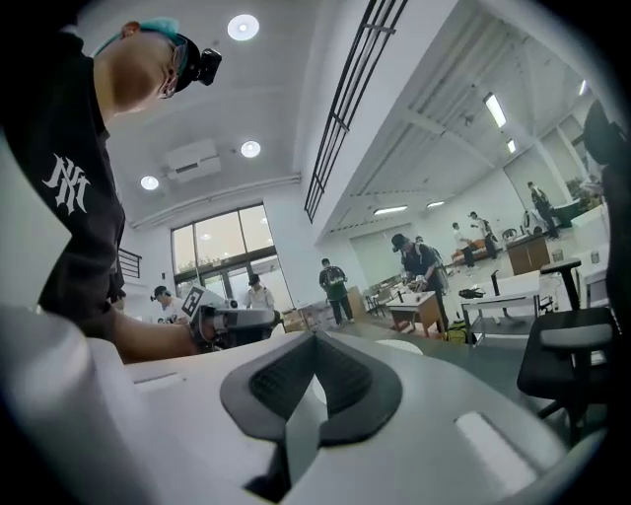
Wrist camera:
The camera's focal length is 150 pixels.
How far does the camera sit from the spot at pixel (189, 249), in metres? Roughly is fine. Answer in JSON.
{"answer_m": 4.31}
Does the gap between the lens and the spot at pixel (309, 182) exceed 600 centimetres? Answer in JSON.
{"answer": false}
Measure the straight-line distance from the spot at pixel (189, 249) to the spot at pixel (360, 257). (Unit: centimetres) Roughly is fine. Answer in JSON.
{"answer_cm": 599}
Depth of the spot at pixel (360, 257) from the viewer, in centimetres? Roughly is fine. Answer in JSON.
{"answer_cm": 505}
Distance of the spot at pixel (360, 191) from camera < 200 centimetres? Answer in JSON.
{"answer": false}
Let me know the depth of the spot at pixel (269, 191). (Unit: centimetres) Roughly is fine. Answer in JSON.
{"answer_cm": 505}
